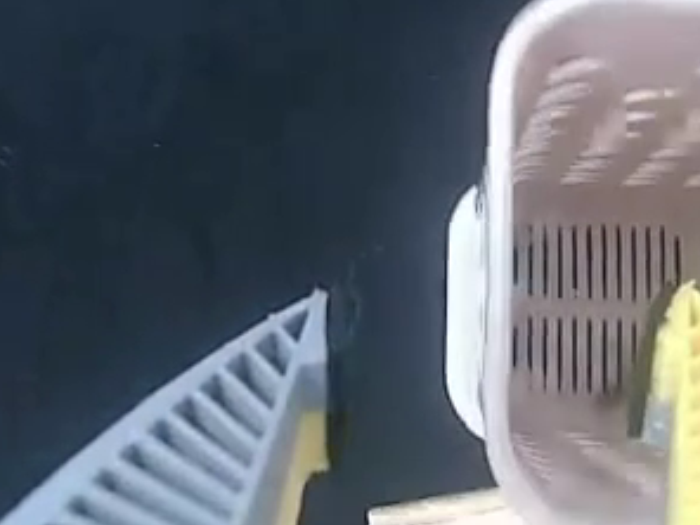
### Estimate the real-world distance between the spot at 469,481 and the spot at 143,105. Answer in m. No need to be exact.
0.14 m

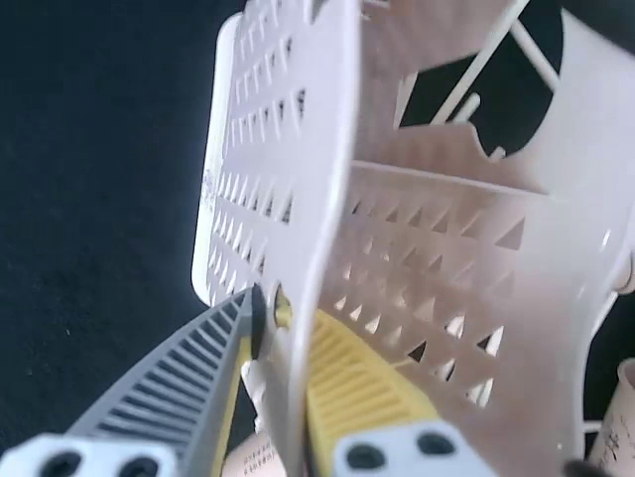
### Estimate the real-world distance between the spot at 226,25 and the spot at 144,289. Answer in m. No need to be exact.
0.16 m

